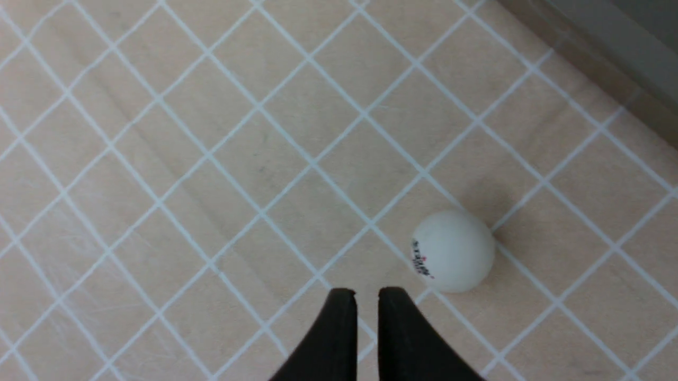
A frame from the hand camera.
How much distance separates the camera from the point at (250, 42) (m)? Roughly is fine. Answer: Roughly 0.28 m.
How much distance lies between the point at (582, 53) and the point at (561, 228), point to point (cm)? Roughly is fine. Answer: Roughly 9 cm.
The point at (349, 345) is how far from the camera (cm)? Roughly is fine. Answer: Roughly 9 cm.
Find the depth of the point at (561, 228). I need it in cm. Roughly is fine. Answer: Roughly 25 cm.
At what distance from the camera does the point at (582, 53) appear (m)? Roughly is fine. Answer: Roughly 0.22 m.
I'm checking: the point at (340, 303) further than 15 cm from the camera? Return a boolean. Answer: False
